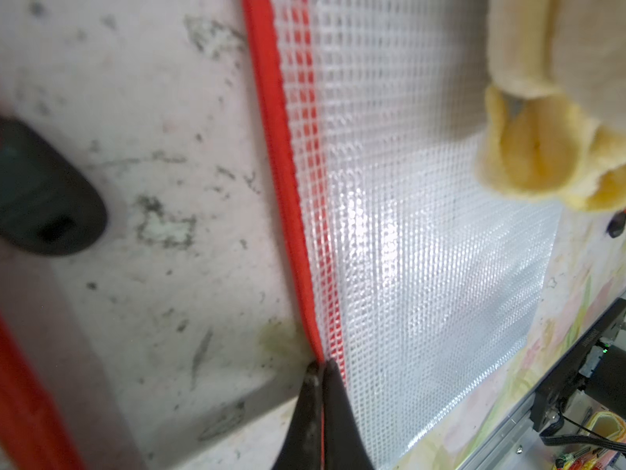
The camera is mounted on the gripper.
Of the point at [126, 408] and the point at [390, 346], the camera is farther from the point at [390, 346].
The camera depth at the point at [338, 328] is 9.1 cm.
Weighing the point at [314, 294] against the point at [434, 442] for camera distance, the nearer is the point at [314, 294].
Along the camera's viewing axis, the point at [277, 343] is 8.2 cm out.
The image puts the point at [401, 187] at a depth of 8.0 cm.
